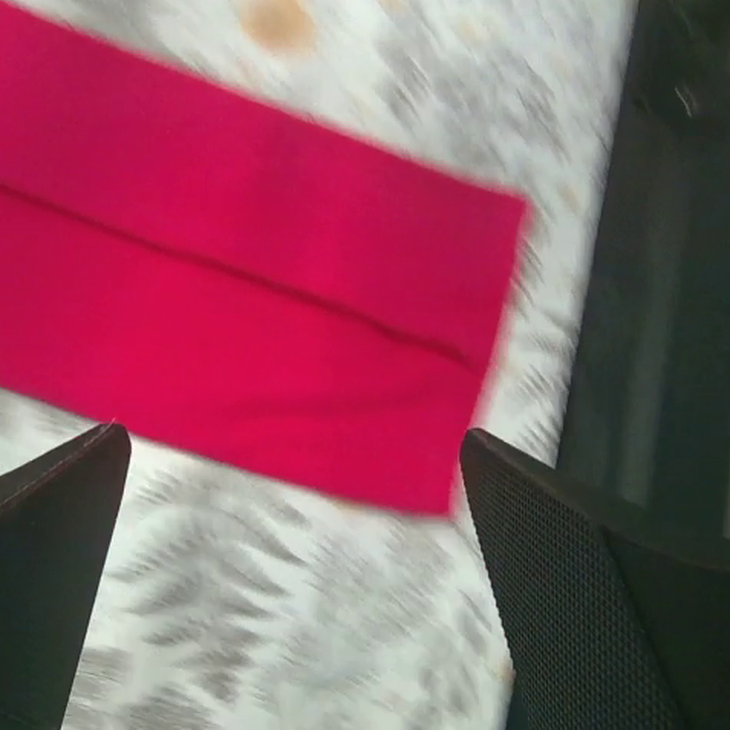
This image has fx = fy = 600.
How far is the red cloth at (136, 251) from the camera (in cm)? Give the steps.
Physical size ≈ 21.4 cm
Endpoints: (80, 412), (197, 78)
Size in pixels = sqrt((197 - 80)^2 + (412 - 78)^2) = 354 px
Distance from the camera = focal length * physical size / size in pixels = 600 * 21.4 / 354 = 36.3 cm
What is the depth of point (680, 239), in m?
0.402
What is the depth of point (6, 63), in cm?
34.8
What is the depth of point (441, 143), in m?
0.388
